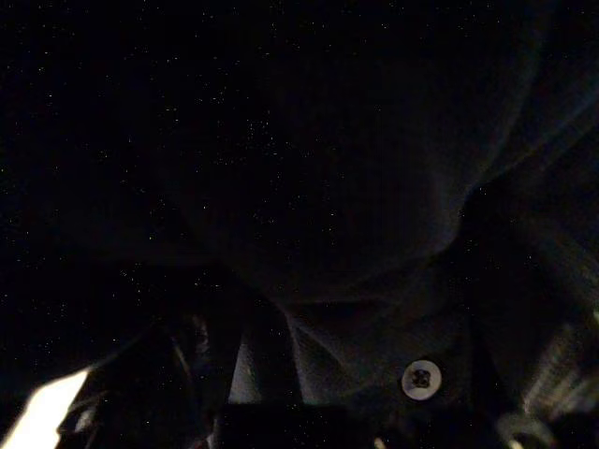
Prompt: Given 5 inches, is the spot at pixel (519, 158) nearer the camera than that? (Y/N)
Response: Y.

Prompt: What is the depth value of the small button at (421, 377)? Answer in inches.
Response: 3.6 inches.

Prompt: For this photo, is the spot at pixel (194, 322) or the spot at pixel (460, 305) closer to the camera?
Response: The spot at pixel (194, 322).

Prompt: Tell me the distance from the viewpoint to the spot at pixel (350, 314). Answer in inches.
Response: 3.1 inches.

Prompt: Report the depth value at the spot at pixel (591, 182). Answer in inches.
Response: 3.0 inches.

